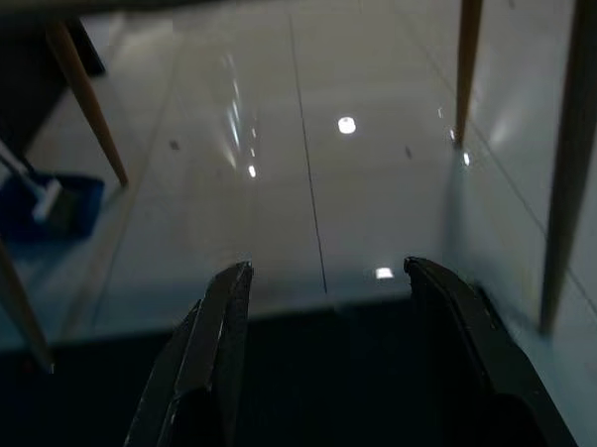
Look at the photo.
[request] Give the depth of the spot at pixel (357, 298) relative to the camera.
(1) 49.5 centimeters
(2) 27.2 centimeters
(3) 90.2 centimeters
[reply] (3)
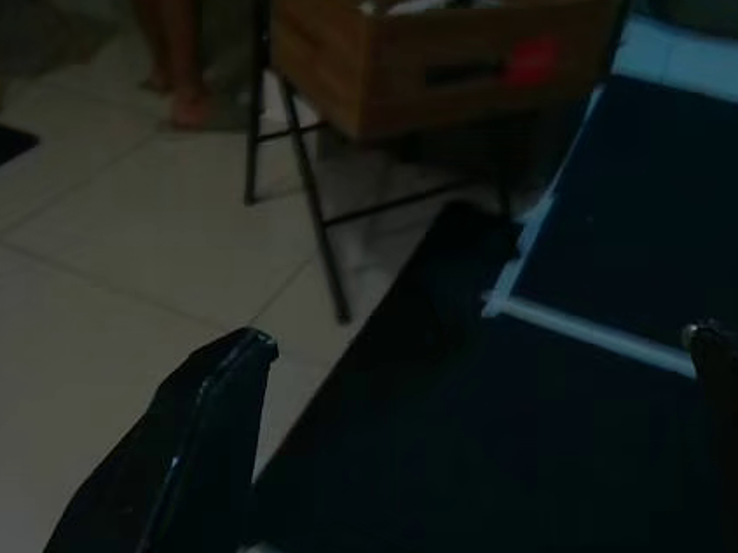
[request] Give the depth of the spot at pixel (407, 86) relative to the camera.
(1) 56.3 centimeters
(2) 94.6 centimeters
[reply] (2)
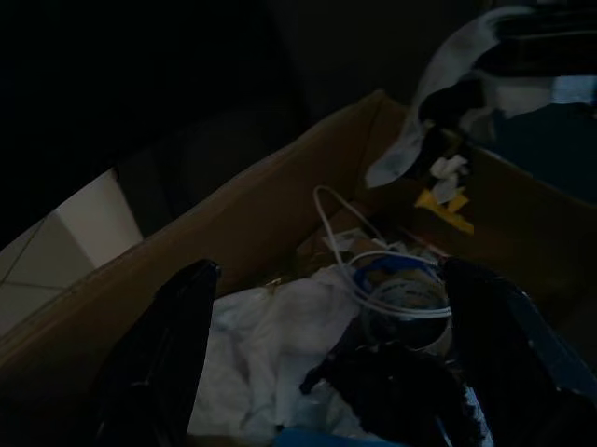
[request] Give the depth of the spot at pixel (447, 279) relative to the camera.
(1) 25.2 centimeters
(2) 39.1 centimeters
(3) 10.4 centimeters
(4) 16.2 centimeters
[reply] (3)
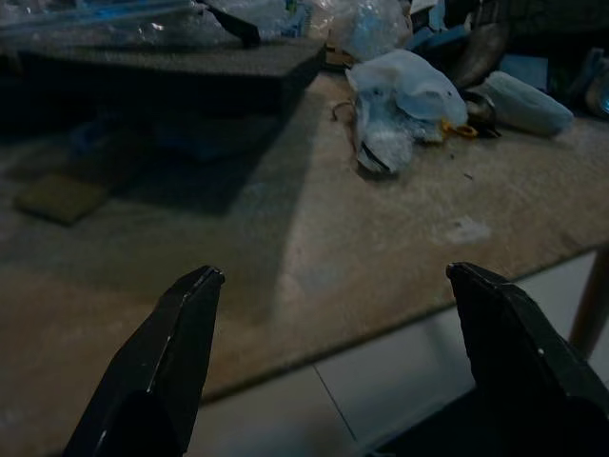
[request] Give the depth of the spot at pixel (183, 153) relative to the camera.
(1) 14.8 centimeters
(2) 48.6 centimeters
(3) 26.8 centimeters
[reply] (3)
